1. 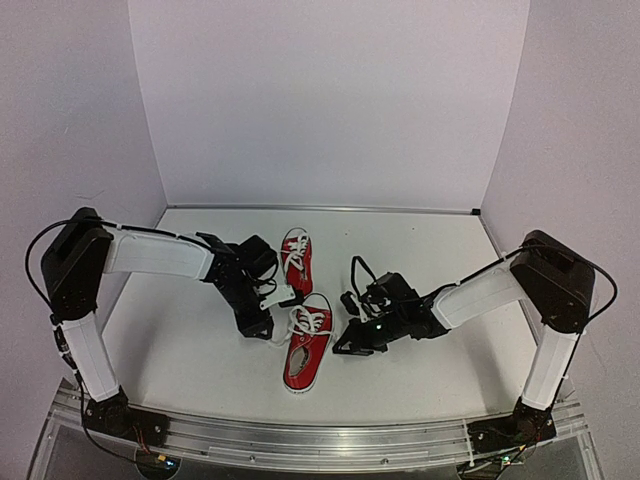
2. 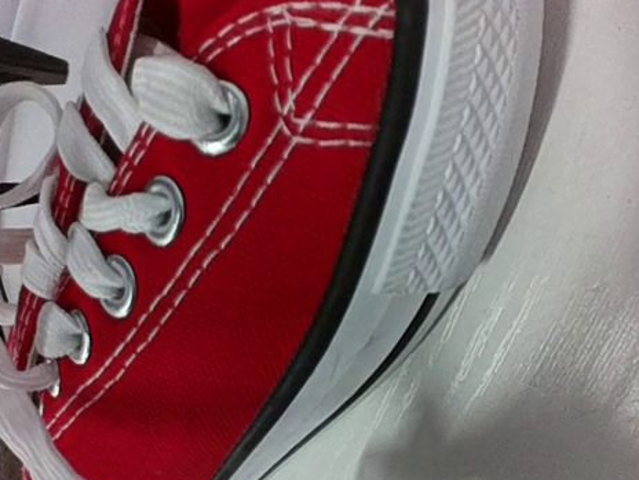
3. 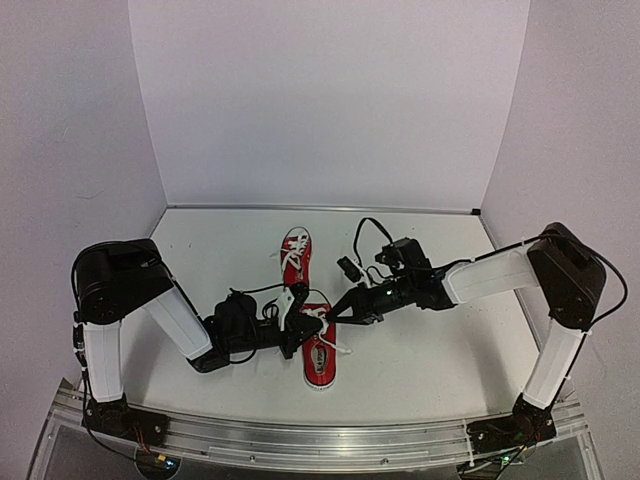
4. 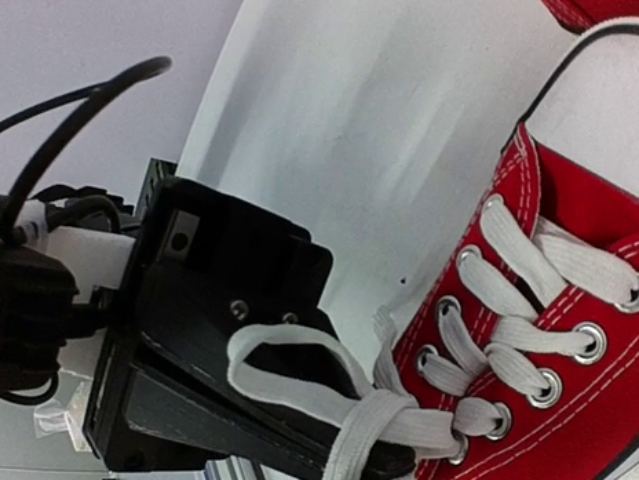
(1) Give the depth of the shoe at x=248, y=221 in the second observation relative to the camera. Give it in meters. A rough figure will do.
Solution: 0.06m.
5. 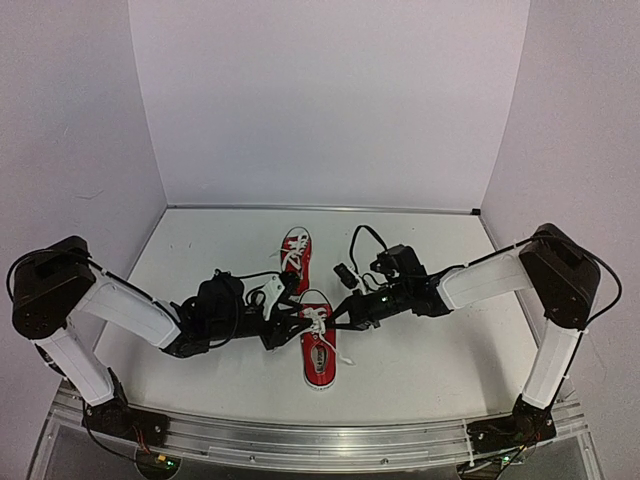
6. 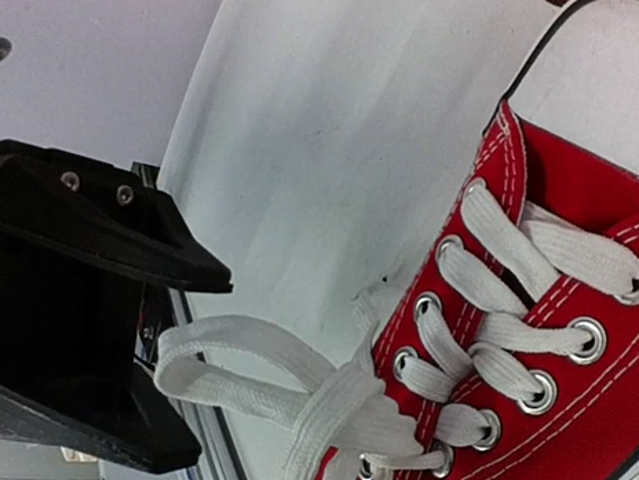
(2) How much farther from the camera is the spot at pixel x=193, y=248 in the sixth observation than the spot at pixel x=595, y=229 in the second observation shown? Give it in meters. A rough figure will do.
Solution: 0.06m.
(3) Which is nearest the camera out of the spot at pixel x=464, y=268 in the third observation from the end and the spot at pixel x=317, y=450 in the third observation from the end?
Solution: The spot at pixel x=317, y=450 in the third observation from the end.
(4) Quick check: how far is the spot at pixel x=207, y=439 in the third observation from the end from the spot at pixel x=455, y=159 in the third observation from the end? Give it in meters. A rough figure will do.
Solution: 0.16m.
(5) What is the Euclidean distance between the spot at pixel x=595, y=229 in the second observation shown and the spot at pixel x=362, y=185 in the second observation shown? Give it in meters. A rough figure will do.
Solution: 0.04m.
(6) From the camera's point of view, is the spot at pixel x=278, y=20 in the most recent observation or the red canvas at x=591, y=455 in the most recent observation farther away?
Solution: The spot at pixel x=278, y=20 in the most recent observation.
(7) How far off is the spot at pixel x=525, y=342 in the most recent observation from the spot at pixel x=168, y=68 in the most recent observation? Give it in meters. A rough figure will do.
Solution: 0.57m.
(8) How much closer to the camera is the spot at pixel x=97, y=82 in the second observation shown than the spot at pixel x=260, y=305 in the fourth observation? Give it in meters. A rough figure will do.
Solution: 0.07m.
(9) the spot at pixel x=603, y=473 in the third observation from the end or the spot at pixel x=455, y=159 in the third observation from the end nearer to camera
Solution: The spot at pixel x=603, y=473 in the third observation from the end.
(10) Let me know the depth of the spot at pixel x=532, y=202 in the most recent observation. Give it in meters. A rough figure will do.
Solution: 0.11m.
